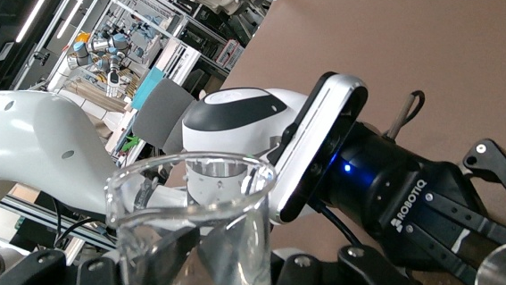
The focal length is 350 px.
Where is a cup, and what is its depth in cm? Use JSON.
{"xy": [195, 252], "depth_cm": 9.8}
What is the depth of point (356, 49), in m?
0.65
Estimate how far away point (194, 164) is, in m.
0.14
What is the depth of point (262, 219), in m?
0.11
